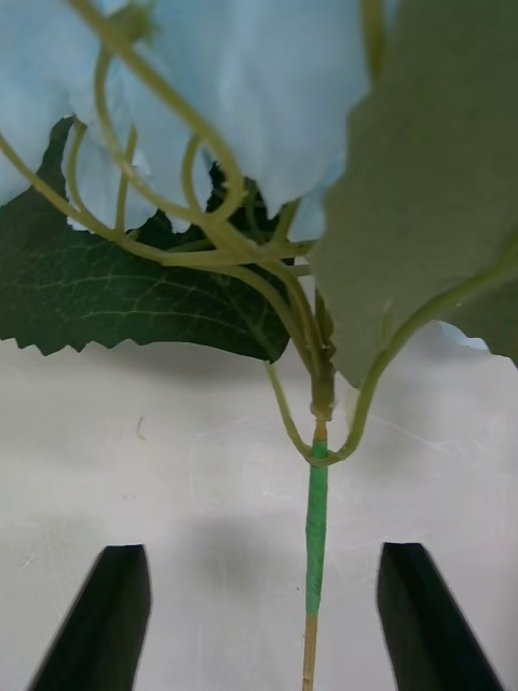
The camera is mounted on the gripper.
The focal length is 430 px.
Q: Estimate the true distance between the surface at [408, 522] and the surface at [35, 542]. Tell me briefly.
A: About 5 inches apart.
Q: In this picture, how far from the camera is the surface at [343, 406]? Tell me briefly.
A: Around 5 inches.
Q: In this picture, how far from the camera is the surface at [35, 542]? Tell me briefly.
A: Around 5 inches.
Q: From the camera, how far is the surface at [181, 503]? Answer in a sentence.
A: The surface at [181, 503] sits about 5 inches away.
Q: distance from camera to the surface at [278, 583]? Tell me briefly.
A: 5 inches or so.
Q: How much distance lies between the surface at [343, 406] and the surface at [181, 503], point to point? Tell me briefly.
A: approx 2 inches
